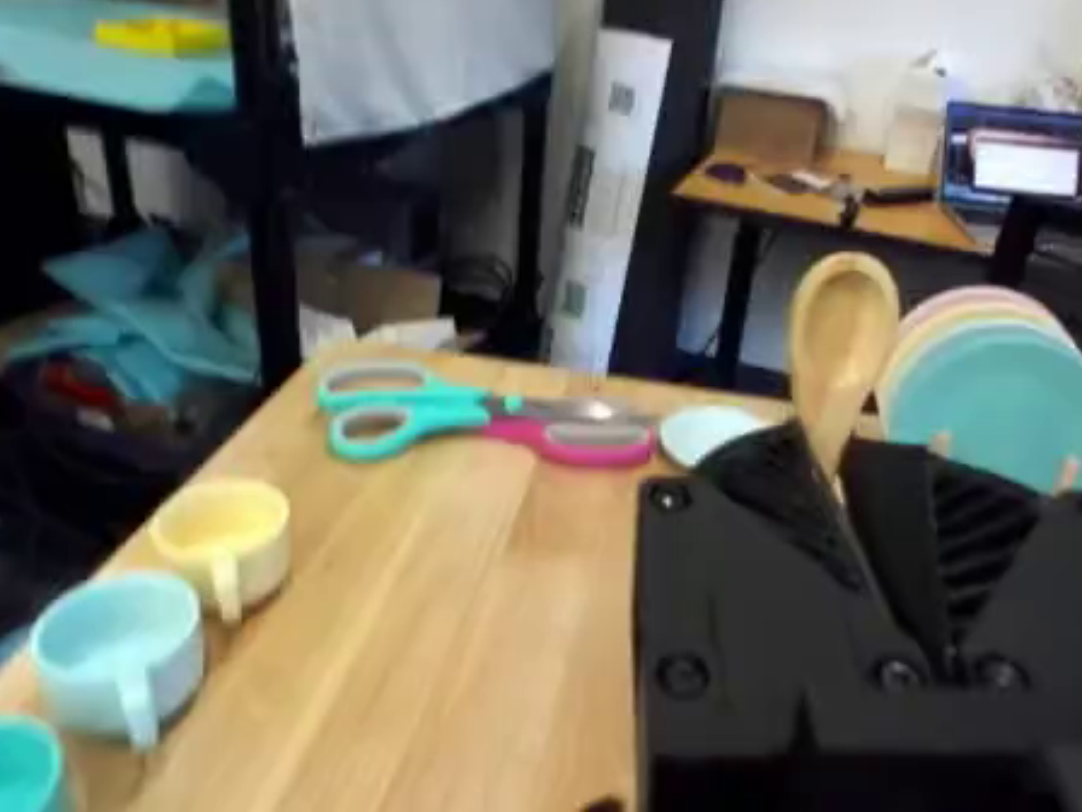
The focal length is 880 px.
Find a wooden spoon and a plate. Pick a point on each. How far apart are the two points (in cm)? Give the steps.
Wooden spoon: pixel (846, 308), depth ~ 19.3 cm
Plate: pixel (1001, 387), depth ~ 45.5 cm
Difference across the image ~ 14.8 cm
Depth difference = 45.5 - 19.3 = 26.2 cm
Total distance = sqrt(difference across the image**2 + depth difference**2) = sqrt(14.8**2 + 26.2**2) = 30.1 cm
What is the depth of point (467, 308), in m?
2.346
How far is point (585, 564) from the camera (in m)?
0.446
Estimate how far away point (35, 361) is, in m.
1.717
